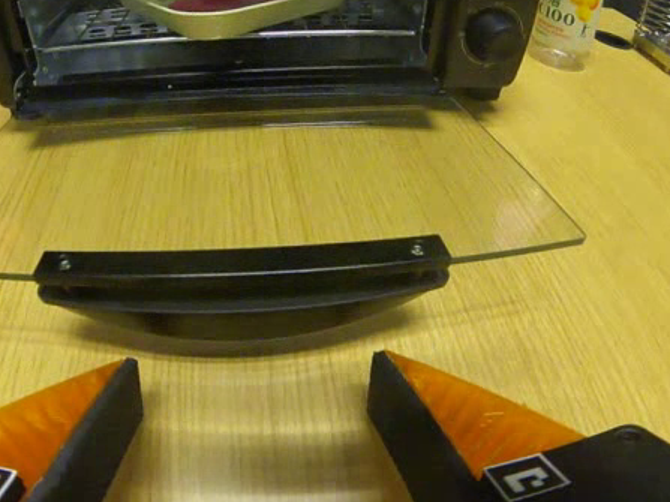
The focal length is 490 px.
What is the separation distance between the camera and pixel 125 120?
0.262 m

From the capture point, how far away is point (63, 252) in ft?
0.441

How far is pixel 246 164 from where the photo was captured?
0.242 metres

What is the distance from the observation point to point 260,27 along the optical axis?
241 mm

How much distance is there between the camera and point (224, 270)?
0.454 feet

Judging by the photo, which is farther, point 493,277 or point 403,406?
point 493,277

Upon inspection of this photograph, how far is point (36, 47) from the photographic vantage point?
22.0 cm

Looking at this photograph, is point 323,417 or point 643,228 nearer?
point 323,417

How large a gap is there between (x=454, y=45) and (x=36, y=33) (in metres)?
0.252

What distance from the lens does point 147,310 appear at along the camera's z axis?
139 millimetres

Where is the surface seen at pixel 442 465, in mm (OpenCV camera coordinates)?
(25, 55, 95)

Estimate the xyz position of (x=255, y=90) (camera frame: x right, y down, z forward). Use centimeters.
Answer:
(-4.2, -9.7, 24.0)

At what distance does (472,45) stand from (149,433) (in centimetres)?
26.3

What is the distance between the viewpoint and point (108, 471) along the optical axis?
10.8 centimetres

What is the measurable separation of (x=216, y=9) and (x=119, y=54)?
0.065 meters

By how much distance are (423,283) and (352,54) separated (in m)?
0.171

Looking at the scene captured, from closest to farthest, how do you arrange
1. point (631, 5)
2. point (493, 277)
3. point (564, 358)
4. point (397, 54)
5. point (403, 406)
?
point (403, 406), point (564, 358), point (493, 277), point (397, 54), point (631, 5)

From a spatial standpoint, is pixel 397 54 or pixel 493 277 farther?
pixel 397 54

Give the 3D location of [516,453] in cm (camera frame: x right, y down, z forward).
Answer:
(4.3, 5.4, 9.6)

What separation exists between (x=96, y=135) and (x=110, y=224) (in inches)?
3.48

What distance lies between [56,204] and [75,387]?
0.132 metres

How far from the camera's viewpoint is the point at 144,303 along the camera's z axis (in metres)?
0.140

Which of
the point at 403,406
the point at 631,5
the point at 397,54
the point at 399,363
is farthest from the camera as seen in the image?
the point at 631,5
